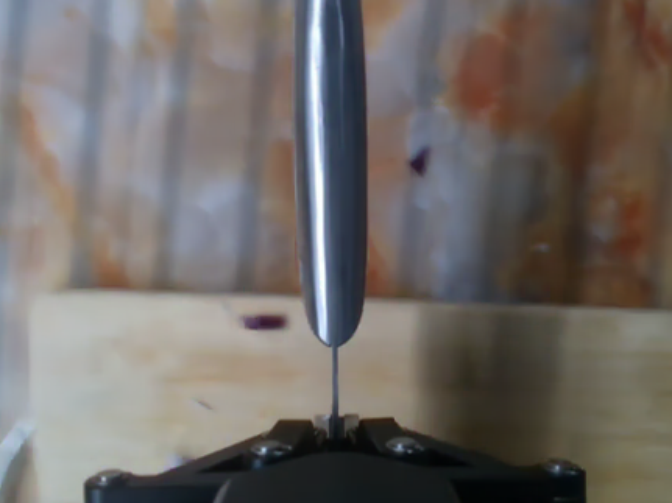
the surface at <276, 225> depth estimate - 346 mm
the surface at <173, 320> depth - 329 mm
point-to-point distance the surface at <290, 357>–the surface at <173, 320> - 57 mm
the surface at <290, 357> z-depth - 330 mm
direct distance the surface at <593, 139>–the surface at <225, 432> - 225 mm
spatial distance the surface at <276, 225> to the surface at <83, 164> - 98 mm
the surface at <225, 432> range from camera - 332 mm
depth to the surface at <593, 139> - 341 mm
